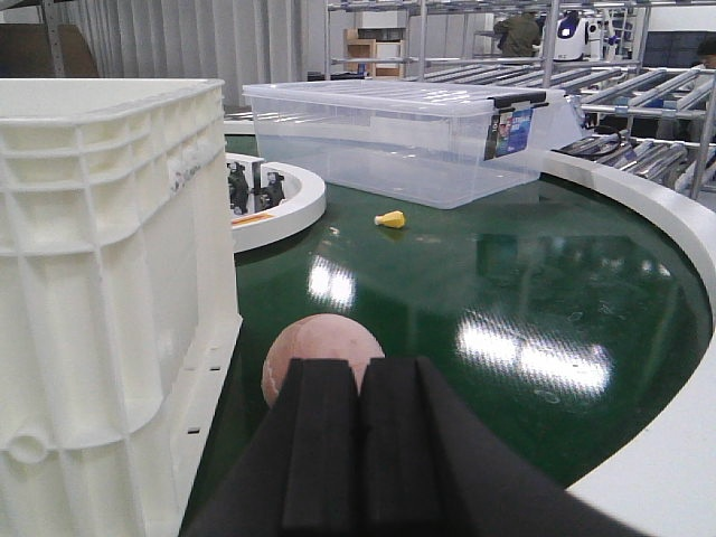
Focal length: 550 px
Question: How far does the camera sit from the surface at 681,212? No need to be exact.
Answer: Approximately 761 millimeters.

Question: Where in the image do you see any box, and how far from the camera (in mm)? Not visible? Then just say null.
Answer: 107,292, 226 millimeters

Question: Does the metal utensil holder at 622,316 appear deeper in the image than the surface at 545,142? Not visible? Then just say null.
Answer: null

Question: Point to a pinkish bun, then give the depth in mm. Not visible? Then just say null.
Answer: 319,347, 349 millimeters

